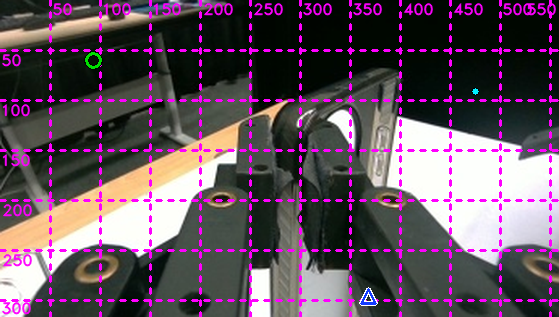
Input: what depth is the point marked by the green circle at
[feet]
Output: 5.9 ft.
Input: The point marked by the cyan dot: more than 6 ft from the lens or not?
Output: No.
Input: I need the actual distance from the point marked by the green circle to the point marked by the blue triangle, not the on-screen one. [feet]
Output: 6.7 ft.
